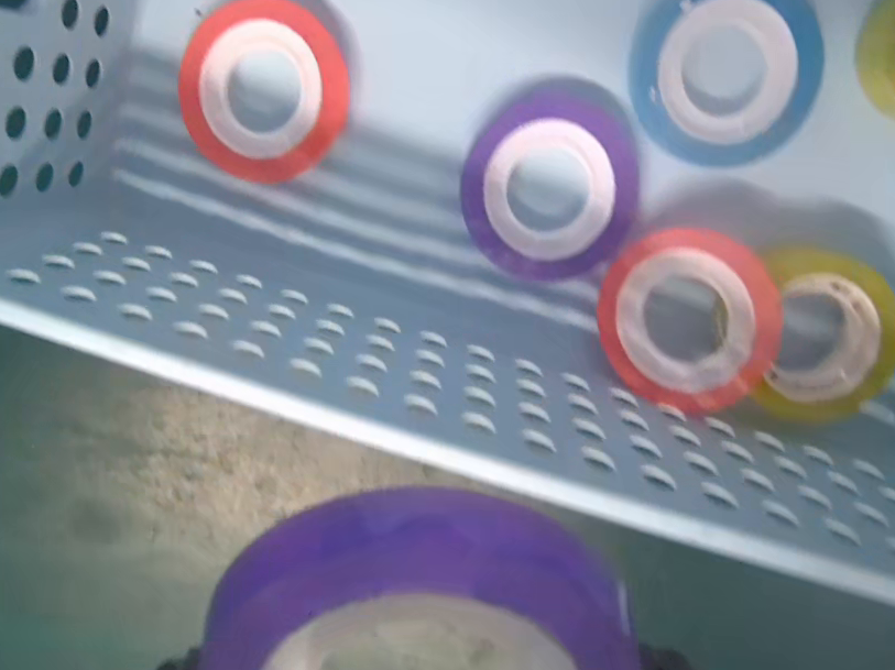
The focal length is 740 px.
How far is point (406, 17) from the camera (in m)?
0.23
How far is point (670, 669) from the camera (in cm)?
8.8
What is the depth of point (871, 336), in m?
0.22
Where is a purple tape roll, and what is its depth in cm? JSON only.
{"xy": [454, 560], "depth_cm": 7.4}
